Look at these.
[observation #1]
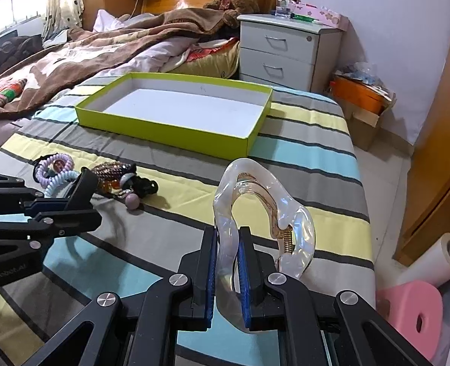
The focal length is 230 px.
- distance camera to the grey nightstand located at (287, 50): 87 cm
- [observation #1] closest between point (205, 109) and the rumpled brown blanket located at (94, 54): Point (205, 109)
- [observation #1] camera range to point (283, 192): 12 cm
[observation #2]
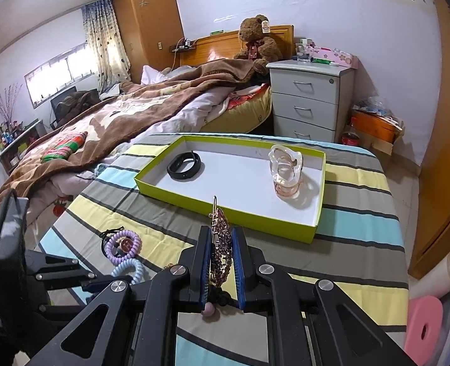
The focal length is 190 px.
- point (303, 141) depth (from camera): 37 cm
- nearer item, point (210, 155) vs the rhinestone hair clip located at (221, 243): The rhinestone hair clip located at (221, 243)
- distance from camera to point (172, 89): 113 cm
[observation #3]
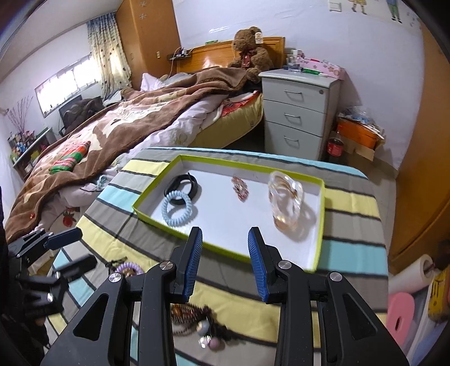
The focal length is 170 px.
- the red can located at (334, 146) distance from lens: 85 cm
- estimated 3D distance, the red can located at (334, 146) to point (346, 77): 54 cm
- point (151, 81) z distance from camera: 158 cm
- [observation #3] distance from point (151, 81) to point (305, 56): 162 cm
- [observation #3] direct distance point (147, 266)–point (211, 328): 13 cm
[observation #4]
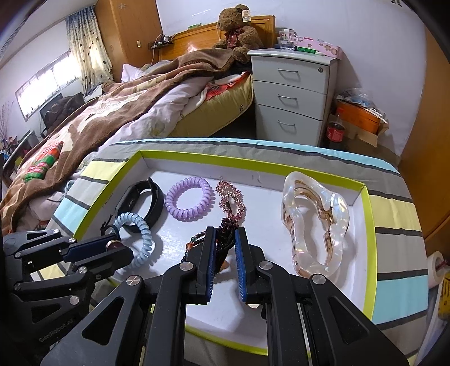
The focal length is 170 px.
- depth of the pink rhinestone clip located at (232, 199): 17 cm
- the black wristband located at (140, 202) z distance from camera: 19 cm
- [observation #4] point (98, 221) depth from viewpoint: 16 cm
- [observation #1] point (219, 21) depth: 102 cm
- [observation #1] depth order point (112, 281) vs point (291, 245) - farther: Point (112, 281)
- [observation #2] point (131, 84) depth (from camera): 174 cm
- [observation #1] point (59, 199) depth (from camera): 15 cm
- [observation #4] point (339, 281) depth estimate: 11 cm
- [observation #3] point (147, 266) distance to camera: 21 cm
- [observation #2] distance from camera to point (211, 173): 33 cm
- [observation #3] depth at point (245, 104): 91 cm
